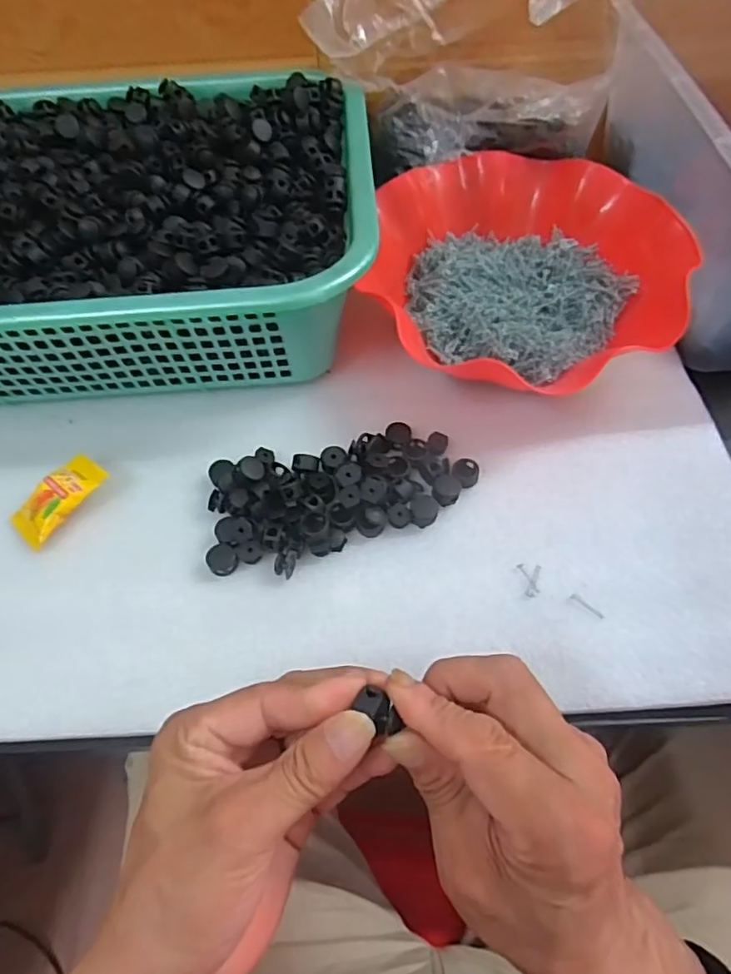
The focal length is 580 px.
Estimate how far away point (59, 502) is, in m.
0.352
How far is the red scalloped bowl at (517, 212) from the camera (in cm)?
41.7
